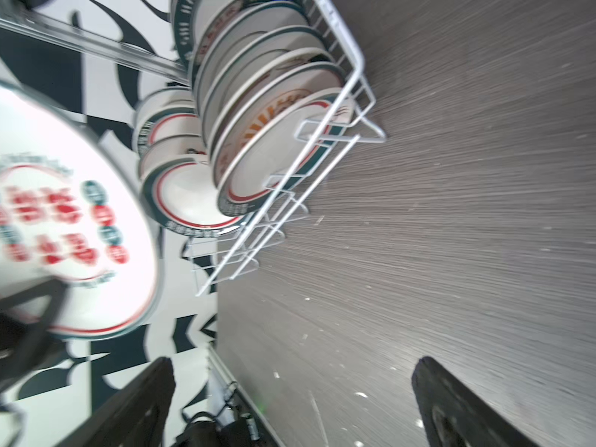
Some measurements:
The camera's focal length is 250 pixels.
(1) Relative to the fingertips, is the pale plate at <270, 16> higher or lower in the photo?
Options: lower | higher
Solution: higher
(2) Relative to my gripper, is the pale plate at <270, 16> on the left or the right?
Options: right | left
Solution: left
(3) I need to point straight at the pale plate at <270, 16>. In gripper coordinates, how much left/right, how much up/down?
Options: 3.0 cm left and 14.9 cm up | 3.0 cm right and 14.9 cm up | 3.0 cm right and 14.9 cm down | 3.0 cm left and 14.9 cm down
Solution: 3.0 cm left and 14.9 cm up
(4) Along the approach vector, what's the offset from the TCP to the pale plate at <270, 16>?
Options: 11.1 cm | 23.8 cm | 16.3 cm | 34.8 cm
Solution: 23.8 cm
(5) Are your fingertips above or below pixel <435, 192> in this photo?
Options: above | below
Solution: below
